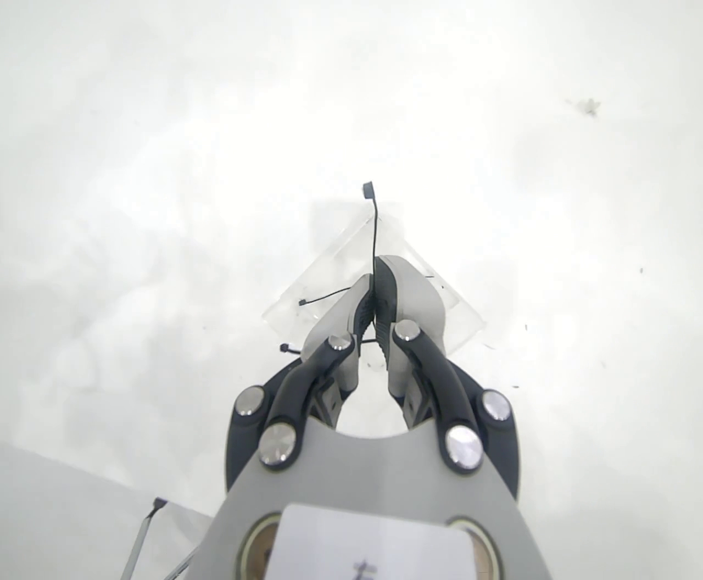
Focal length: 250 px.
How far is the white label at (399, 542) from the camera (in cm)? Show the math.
Physical span ≈ 3.7 cm
Edges: (274, 542), (471, 542)
Apparent span = 471 - 274 = 197 px
Distance = focal length * physical span / apparent span = 250 * 3.7 / 197 = 4.7 cm
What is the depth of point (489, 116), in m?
0.157
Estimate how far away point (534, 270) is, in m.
0.169
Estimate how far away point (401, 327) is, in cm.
8.4
